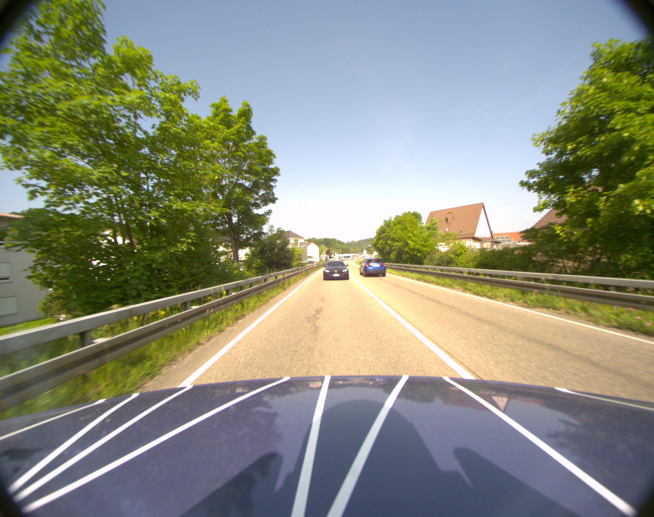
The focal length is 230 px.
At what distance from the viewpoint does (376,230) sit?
3532 centimetres

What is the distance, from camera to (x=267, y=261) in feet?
65.0

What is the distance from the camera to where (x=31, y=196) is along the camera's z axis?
4.53 m

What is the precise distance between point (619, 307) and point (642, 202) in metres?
2.60

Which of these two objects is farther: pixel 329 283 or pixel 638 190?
pixel 329 283

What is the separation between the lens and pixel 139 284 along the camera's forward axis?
18.3 ft

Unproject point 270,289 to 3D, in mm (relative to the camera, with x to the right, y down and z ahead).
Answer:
(-2459, 1204, 9753)

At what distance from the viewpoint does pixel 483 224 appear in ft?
135

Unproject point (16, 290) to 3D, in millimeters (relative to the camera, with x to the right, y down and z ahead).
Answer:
(-25233, 2350, 18563)

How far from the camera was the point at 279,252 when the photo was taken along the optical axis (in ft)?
65.2

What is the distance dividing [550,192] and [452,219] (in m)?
39.0

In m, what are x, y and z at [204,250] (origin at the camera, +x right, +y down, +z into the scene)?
(-4.51, -0.40, 8.36)

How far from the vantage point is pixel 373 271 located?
16.4 m

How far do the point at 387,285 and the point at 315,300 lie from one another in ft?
18.5

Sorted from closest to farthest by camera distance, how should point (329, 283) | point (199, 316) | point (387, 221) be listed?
point (199, 316) → point (329, 283) → point (387, 221)

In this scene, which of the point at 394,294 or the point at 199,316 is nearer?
the point at 199,316

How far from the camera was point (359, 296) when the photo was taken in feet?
32.8

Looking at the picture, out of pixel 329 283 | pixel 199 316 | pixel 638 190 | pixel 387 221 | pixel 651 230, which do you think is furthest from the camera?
pixel 387 221

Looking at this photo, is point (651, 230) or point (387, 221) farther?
point (387, 221)

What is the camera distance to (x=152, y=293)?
20.3ft

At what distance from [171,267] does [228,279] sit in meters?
4.04

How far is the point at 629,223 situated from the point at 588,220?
122cm

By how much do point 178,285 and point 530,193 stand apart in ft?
39.7
